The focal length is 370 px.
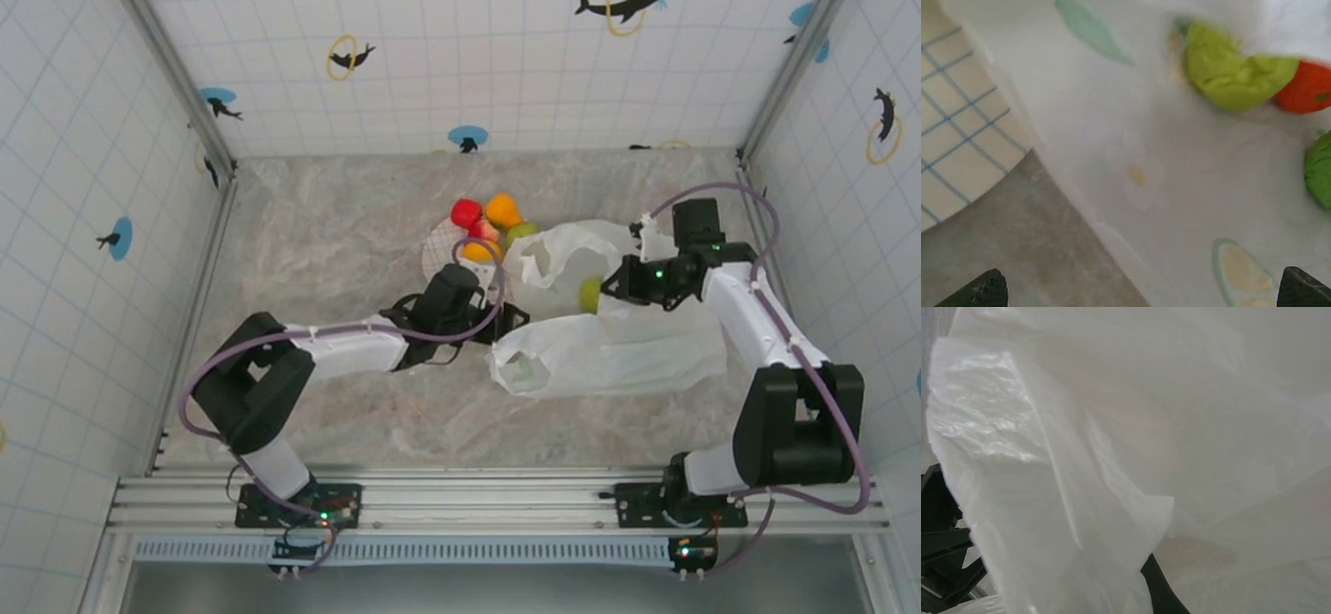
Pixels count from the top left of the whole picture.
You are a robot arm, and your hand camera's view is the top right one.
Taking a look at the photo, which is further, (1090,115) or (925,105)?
(1090,115)

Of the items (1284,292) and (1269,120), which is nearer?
(1284,292)

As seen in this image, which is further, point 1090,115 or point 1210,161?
point 1210,161

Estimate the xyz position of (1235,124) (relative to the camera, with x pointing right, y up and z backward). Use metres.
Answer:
(0.075, 0.020, -0.255)

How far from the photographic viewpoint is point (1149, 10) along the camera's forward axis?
0.817ft

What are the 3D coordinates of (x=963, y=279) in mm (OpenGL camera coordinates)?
(-65, -50, -150)

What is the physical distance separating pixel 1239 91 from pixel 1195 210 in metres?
0.08

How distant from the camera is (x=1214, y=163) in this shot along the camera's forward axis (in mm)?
234

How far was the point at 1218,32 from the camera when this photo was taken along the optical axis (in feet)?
0.70

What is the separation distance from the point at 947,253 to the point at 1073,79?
103 mm

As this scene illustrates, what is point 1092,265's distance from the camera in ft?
0.58

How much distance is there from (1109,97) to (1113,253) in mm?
85

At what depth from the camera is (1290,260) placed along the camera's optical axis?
0.24 meters

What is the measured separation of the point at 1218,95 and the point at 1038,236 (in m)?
0.14

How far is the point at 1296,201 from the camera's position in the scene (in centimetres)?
26.0

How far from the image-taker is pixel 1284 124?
280mm

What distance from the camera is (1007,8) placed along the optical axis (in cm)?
19.1
